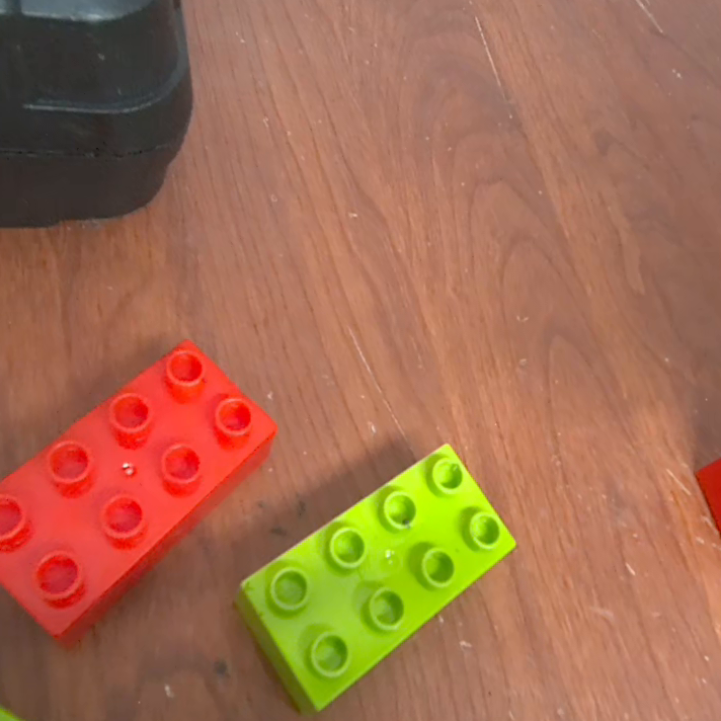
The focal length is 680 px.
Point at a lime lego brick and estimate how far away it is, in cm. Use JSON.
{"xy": [337, 602], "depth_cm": 15.8}
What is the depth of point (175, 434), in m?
0.163
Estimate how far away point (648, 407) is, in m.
0.238
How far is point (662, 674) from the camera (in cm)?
19.9
